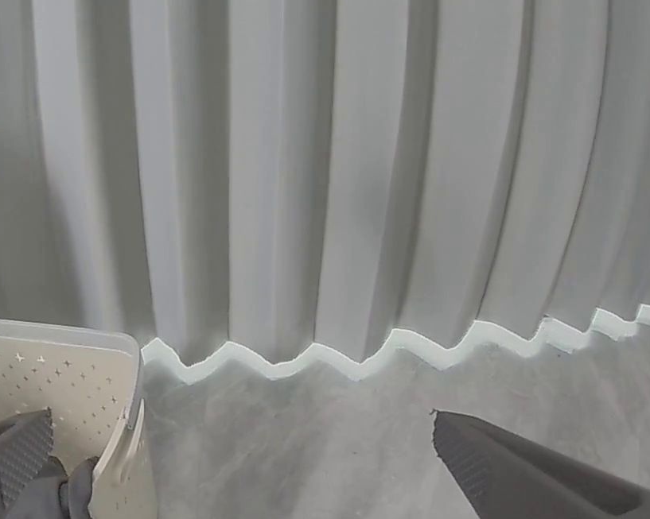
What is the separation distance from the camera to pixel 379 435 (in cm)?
84.3

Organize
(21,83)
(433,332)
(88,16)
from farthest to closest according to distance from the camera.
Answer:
(433,332)
(21,83)
(88,16)

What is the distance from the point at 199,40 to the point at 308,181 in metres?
0.339

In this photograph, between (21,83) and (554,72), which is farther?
(554,72)

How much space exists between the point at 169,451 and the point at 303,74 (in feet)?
2.498

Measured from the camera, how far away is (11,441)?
0.257ft

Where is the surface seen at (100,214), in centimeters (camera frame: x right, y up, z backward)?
(-43.9, 8.4, -73.4)

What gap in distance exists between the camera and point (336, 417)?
877mm

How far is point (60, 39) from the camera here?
0.587 metres

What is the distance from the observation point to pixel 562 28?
2.564 feet

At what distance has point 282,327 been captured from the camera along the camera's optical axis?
36.87 inches

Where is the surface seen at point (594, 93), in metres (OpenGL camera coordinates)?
(0.615, 0.344, -0.820)

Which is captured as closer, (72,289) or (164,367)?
(72,289)

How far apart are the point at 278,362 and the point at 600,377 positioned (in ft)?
2.762

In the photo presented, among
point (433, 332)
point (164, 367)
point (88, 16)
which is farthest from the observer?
point (433, 332)

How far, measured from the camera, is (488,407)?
3.039 feet

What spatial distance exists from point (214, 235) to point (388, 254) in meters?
0.371

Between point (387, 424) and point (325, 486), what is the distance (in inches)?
8.08

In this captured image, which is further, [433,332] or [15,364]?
[433,332]

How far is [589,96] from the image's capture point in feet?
2.710

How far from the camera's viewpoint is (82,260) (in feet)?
2.634

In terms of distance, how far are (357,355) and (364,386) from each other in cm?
7.5

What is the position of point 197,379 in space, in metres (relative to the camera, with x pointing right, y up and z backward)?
(-0.288, -0.287, -0.929)
